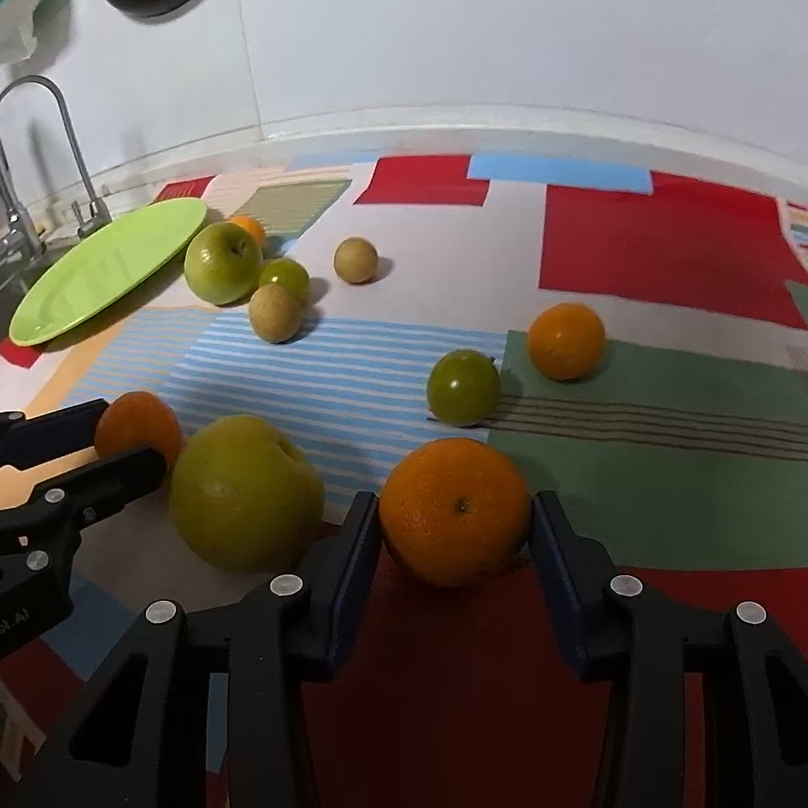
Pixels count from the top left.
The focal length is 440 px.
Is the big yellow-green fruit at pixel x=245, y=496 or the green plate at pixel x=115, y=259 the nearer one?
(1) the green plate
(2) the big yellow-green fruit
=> (2)
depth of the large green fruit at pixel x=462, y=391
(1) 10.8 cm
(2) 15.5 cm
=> (2)
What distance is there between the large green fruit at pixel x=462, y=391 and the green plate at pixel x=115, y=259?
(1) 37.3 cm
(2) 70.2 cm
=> (1)
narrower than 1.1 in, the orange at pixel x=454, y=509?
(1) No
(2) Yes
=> (1)
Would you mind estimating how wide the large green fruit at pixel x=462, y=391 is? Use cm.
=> 2.7 cm
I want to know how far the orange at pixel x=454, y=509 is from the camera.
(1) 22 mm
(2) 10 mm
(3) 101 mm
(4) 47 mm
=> (3)
